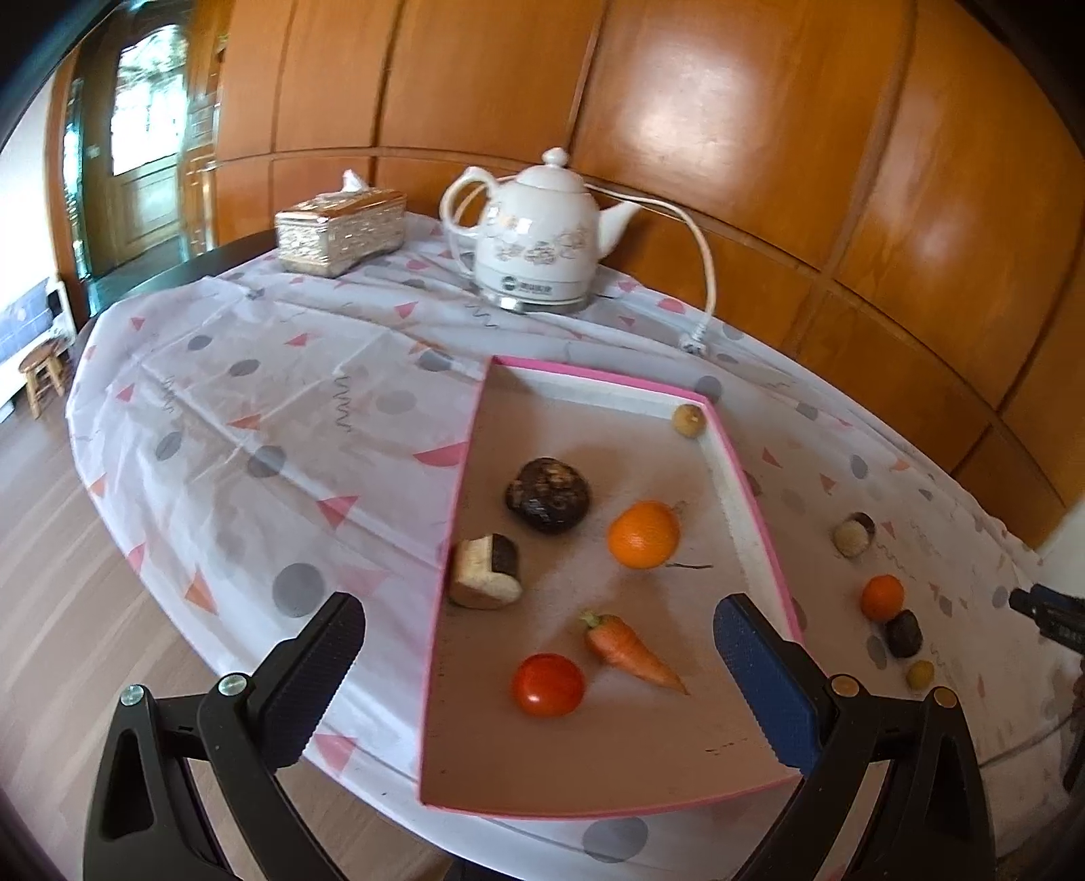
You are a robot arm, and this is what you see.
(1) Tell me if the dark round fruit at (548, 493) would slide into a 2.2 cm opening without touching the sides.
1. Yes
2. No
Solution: 2.
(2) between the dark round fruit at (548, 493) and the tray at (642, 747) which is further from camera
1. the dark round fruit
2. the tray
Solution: 1.
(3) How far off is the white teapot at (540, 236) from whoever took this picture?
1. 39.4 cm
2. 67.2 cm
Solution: 1.
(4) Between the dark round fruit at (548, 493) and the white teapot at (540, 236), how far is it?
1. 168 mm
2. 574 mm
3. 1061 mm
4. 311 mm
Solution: 4.
